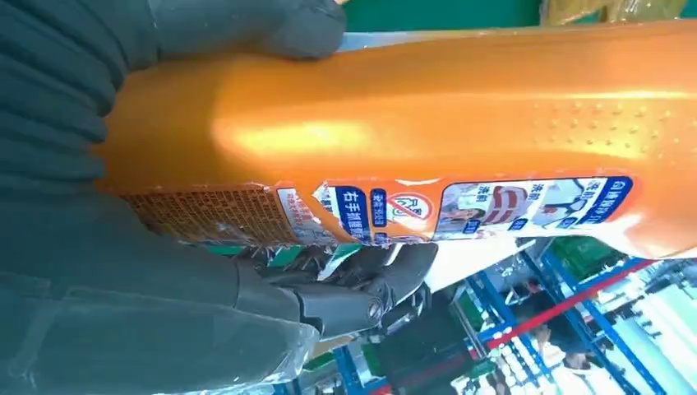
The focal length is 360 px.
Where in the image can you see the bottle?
[428,157]

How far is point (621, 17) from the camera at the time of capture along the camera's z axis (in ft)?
1.51
